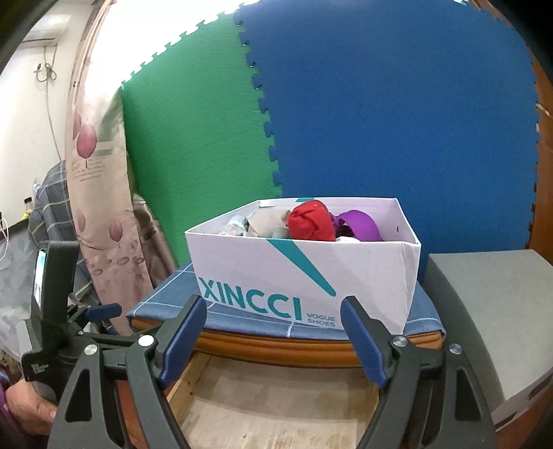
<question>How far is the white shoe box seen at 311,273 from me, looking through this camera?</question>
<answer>20.9 centimeters</answer>
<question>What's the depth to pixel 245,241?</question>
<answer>23.0 centimeters</answer>
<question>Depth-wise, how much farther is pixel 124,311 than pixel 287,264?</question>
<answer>39.6 centimeters</answer>
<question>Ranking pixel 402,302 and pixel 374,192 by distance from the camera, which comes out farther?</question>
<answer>Pixel 374,192</answer>
